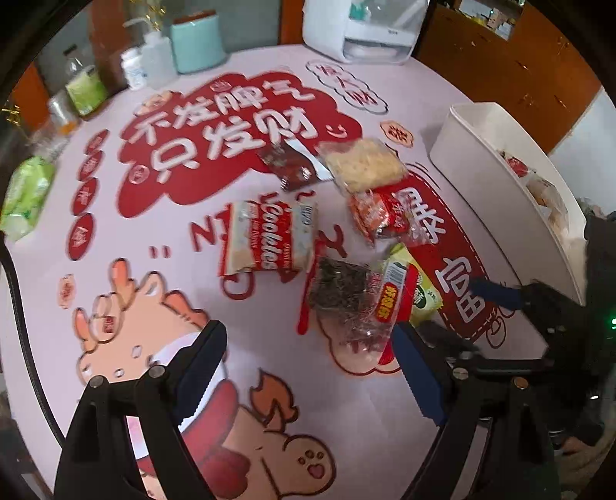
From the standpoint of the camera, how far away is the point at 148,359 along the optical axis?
0.153 m

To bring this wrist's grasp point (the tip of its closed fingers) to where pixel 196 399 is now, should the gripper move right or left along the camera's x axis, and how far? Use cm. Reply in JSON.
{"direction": "left", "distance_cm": 4.3}

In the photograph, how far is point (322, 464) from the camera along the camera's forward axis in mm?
137

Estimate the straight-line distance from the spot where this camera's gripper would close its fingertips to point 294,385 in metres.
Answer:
0.068

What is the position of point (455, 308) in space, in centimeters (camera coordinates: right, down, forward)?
(14.7, 4.7, 19.7)

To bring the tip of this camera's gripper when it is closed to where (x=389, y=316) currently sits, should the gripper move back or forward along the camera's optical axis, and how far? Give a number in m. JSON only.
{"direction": "forward", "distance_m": 0.027}

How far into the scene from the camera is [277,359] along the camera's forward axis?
0.552 ft

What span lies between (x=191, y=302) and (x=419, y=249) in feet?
0.705

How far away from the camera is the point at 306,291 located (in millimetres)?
190

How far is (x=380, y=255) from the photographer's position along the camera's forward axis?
20.9 centimetres

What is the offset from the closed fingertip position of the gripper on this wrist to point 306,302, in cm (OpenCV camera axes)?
(0.1, -0.1, 5.6)

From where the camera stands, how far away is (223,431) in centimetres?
14.1

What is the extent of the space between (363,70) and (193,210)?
0.445m

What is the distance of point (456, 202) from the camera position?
0.247m

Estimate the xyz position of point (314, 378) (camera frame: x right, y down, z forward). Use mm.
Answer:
(6, 90, 165)

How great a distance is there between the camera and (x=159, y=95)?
0.288 m

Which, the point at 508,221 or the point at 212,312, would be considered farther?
the point at 508,221

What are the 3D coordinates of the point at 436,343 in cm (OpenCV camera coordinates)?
(8.7, 5.5, 13.5)

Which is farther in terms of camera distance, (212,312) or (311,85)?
(311,85)

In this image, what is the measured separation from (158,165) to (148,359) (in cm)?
21.3

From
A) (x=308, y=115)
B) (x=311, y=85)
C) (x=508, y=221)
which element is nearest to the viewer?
(x=508, y=221)

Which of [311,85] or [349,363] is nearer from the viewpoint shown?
[349,363]

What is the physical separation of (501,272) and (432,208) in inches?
4.82

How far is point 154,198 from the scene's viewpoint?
0.209 m

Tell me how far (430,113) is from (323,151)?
0.284 m

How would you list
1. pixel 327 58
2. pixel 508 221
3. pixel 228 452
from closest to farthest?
pixel 228 452, pixel 508 221, pixel 327 58

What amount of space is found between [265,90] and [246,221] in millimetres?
256
